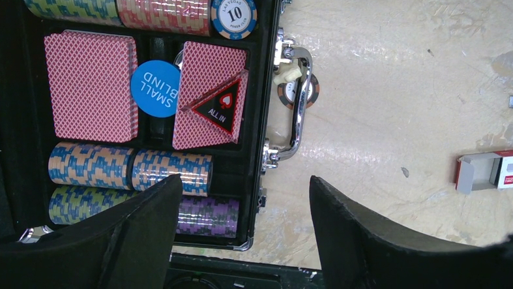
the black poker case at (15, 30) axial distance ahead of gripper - 124 millimeters
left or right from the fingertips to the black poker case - left
